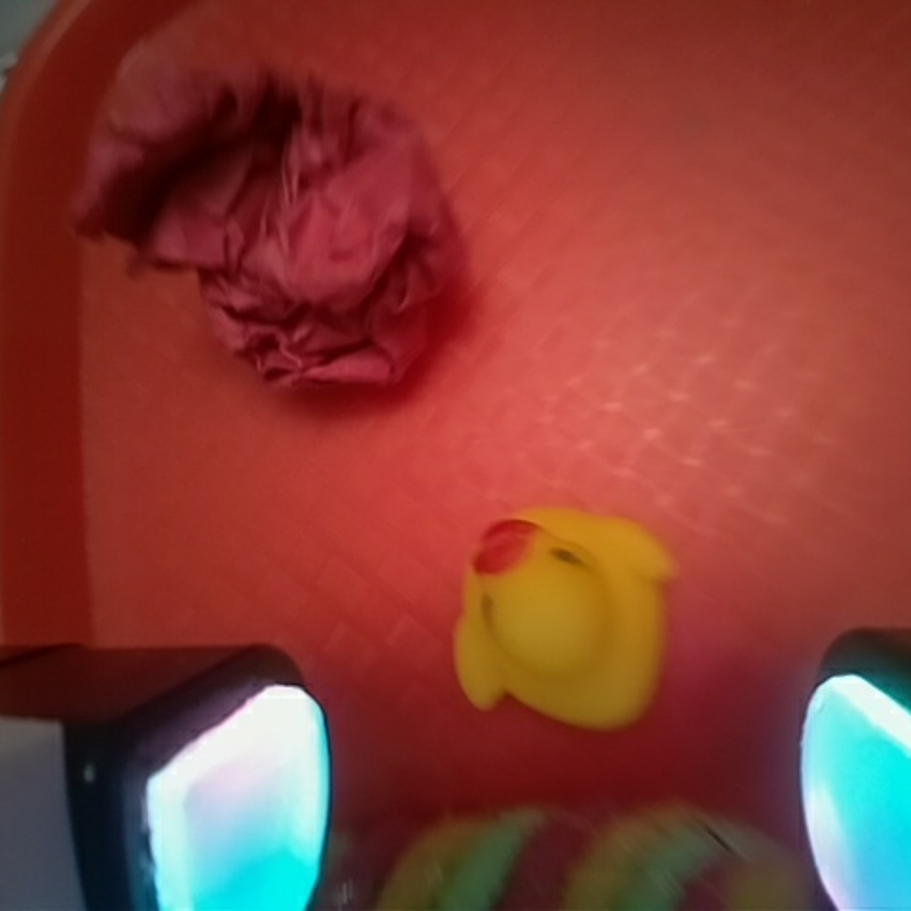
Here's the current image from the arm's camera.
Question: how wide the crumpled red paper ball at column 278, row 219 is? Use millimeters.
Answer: around 51 millimeters

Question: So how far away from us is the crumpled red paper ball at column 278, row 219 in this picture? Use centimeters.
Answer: around 9.2 centimeters

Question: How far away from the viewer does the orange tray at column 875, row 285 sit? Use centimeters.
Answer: around 11.4 centimeters

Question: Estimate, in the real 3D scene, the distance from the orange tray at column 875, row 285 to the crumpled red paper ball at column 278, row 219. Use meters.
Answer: around 0.105 meters

